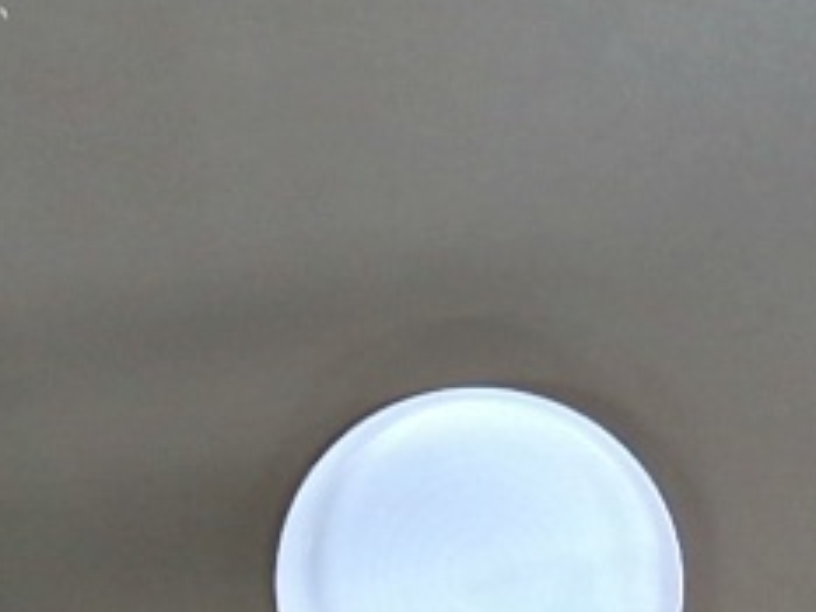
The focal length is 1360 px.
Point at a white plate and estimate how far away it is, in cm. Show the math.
Pixel: (481, 578)
Edge pixels: (274, 585), (684, 585)
Span in the image = 684 - 274 = 410 px
Real span: about 18.7 cm
Distance from the camera = focal length * real span / span in the image = 1360 * 18.7 / 410 = 62.0 cm
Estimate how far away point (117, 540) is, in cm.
63.1
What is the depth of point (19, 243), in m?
0.618
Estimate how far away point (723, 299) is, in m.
0.616
